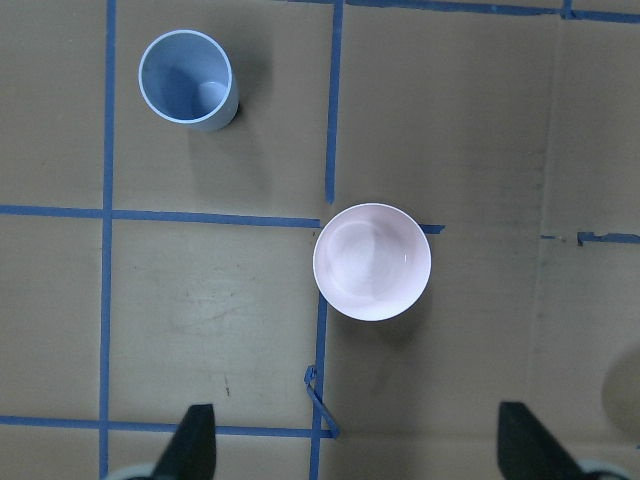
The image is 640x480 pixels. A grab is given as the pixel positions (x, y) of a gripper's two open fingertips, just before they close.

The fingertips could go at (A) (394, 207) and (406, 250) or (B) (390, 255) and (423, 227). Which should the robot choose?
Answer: B

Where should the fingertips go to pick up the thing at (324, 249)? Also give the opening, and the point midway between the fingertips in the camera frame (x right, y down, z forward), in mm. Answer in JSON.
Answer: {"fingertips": [[384, 244], [416, 213]], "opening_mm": 48, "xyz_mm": [81, -11, 491]}

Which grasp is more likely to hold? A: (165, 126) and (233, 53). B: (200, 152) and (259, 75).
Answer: A

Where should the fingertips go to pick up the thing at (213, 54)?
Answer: [[156, 117], [224, 44]]

